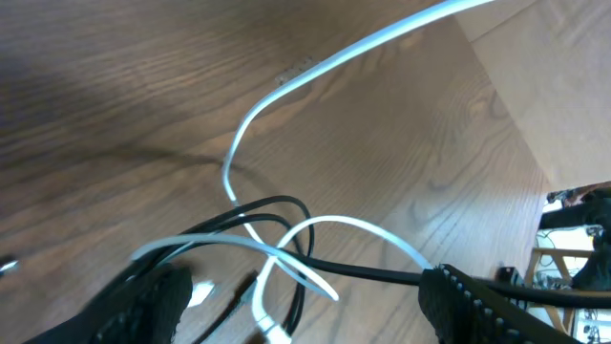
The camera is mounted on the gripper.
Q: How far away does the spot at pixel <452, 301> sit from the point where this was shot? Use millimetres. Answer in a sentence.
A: As far as I can tell, the spot at pixel <452, 301> is 83mm from the camera.
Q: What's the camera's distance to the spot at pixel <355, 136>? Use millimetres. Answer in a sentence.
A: The range from the camera to the spot at pixel <355, 136> is 398mm.
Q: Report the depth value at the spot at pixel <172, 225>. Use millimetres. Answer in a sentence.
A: The distance from the camera to the spot at pixel <172, 225> is 248mm.
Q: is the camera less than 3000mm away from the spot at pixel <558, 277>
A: Yes.
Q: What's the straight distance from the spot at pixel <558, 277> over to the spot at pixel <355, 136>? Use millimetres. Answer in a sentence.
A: In the real scene, the spot at pixel <558, 277> and the spot at pixel <355, 136> are separated by 2047mm, point to point.
